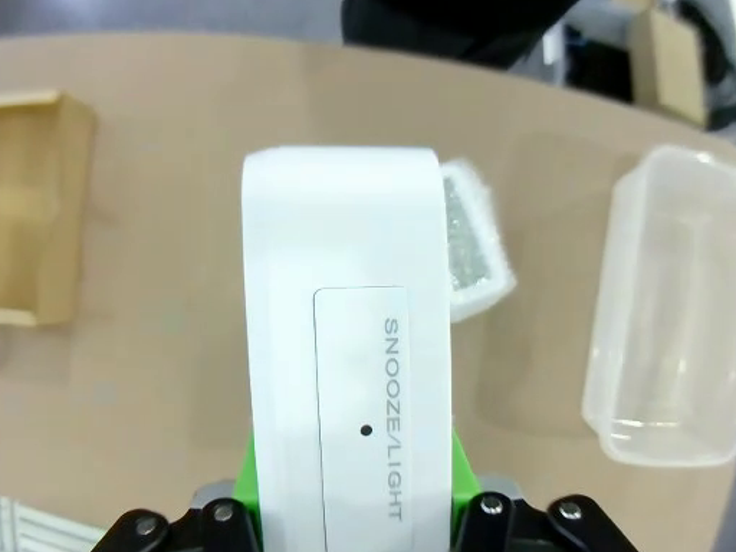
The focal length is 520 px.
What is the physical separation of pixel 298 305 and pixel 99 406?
53.8cm

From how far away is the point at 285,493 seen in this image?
10.3 cm

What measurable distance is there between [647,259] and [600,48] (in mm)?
1198

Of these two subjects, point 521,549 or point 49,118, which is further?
point 49,118

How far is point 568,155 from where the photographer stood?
0.57 metres

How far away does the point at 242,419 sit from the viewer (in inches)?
21.38

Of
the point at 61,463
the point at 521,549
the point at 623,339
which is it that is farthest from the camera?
the point at 61,463

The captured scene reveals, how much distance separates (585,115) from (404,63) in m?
0.22

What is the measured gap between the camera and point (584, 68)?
1449 mm

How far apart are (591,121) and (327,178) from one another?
0.57m

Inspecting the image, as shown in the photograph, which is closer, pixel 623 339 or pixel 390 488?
pixel 390 488

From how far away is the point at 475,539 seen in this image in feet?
0.30

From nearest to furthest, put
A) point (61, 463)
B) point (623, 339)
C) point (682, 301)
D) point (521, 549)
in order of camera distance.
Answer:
point (521, 549) → point (623, 339) → point (61, 463) → point (682, 301)

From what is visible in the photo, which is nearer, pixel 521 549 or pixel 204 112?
pixel 521 549

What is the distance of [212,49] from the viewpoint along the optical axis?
548mm

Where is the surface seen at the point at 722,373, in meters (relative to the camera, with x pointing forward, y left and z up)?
(0.530, -0.433, -0.112)

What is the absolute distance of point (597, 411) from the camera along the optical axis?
0.51 m

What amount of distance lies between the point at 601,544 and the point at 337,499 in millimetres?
56

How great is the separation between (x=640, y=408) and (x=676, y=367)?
0.236 ft

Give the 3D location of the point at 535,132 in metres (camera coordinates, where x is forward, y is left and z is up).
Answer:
(0.569, -0.193, 0.165)

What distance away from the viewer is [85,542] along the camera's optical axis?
650 mm

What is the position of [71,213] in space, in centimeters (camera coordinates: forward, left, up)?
(50.7, 32.3, 7.2)

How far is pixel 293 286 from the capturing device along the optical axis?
10.4 cm
